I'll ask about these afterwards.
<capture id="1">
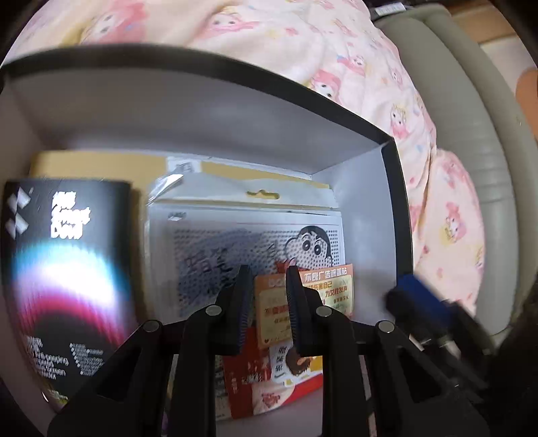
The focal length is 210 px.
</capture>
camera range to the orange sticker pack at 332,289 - 6.7in.
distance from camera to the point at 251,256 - 5.5in.
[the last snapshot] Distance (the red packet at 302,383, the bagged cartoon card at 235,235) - 5.8in.
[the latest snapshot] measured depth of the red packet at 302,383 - 5.6in.
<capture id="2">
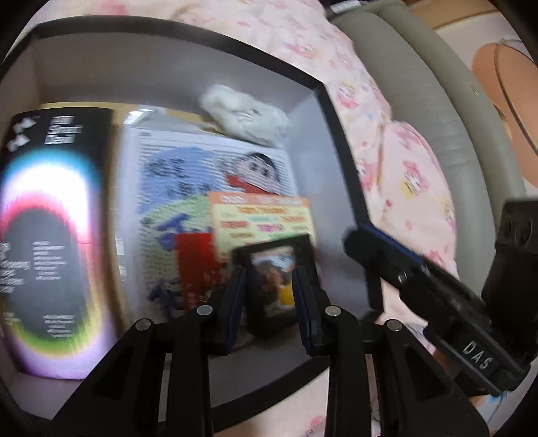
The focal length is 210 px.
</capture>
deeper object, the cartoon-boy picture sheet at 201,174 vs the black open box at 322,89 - The black open box.
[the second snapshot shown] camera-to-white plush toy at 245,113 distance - 6.6in.
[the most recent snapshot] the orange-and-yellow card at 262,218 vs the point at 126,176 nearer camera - The point at 126,176.
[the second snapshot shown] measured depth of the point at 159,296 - 4.5in.
